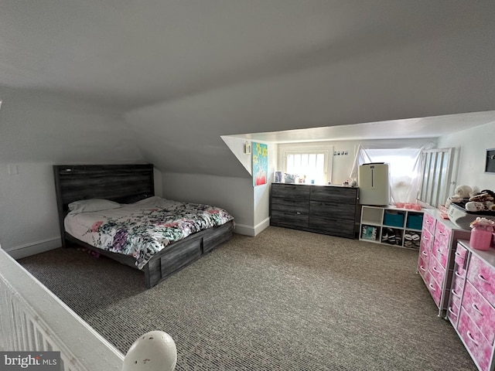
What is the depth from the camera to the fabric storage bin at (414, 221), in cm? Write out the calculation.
Edges: (415, 212), (415, 230)
Real size parallel to the image plane ≈ 28.0 cm
Size in the image = 230 - 212 = 18 px
Focal length ≈ 200 px
Depth = focal length * real size / size in the image = 200 * 28.0 / 18 = 311.1 cm
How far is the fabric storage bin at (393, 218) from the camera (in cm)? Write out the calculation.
Edges: (383, 218), (404, 218)
Real size parallel to the image plane ≈ 34.7 cm
Size in the image = 404 - 383 = 21 px
Depth = focal length * real size / size in the image = 200 * 34.7 / 21 = 330.5 cm
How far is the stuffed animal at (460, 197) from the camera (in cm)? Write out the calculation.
Edges: (445, 202), (473, 191)
Real size parallel to the image plane ≈ 31.1 cm
Size in the image = sqrt((473 - 445)^2 + (202 - 191)^2) = 30 px
Depth = focal length * real size / size in the image = 200 * 31.1 / 30 = 207.3 cm
